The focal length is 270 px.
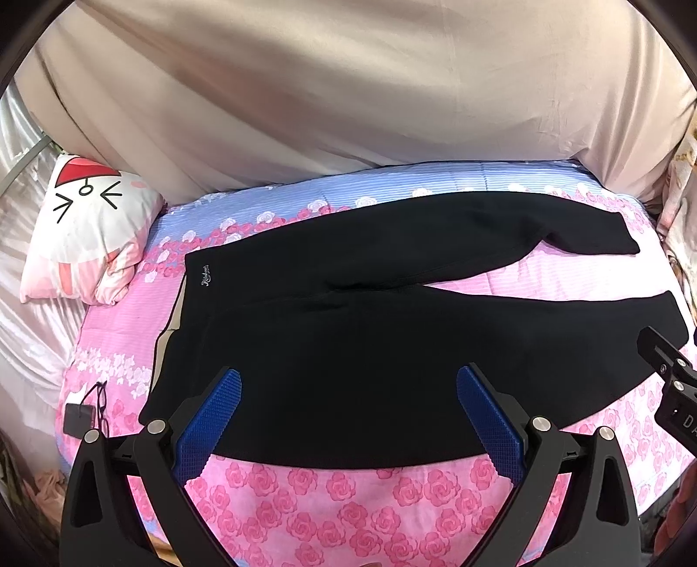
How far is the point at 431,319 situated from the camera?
319 mm

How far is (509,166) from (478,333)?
0.404 m

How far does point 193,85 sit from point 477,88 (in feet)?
1.485

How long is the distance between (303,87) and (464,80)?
0.770 ft

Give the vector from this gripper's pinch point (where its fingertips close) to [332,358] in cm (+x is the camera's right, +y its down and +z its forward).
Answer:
(-2.0, 4.3, 18.1)

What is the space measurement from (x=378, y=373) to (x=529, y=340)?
0.193 metres

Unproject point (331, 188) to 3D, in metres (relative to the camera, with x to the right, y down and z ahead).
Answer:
(-0.036, -0.209, 0.513)

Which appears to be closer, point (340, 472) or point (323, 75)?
point (340, 472)

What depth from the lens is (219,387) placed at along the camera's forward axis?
9.1 centimetres

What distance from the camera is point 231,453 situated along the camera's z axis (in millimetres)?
263

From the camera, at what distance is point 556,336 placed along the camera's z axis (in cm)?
27.0

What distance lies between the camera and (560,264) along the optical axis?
329 mm

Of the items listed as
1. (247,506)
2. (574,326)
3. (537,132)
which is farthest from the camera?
(537,132)

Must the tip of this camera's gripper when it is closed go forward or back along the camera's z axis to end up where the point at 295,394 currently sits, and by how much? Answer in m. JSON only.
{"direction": "forward", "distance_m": 0.164}

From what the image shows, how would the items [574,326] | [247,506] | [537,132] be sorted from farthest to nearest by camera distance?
1. [537,132]
2. [574,326]
3. [247,506]

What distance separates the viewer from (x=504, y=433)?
0.067m

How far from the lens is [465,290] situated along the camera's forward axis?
343mm

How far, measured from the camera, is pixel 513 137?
35.6 centimetres

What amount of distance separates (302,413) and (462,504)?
209 millimetres

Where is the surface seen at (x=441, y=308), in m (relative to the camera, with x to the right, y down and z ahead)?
(0.115, 0.020, 0.324)

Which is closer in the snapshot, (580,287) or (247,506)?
(247,506)

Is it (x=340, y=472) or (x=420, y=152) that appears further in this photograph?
(x=420, y=152)

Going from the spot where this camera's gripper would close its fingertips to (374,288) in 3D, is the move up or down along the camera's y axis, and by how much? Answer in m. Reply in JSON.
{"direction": "up", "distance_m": 0.041}

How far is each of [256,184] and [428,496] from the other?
0.650 m

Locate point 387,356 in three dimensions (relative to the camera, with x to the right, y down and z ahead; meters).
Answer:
(0.044, 0.073, 0.302)

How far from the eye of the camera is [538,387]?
0.243 meters

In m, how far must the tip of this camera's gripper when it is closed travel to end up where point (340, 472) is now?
0.194
